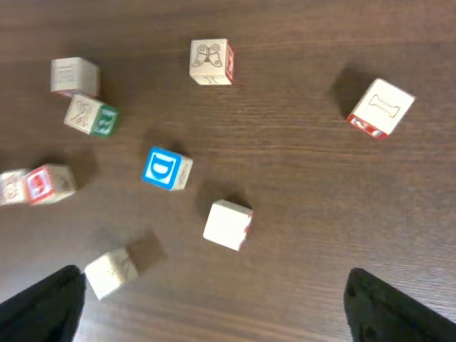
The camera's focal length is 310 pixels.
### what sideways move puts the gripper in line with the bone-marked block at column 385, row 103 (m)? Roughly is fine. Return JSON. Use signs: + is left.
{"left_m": -0.12}

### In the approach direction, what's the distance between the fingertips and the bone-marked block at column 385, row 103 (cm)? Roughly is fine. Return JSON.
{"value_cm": 15}

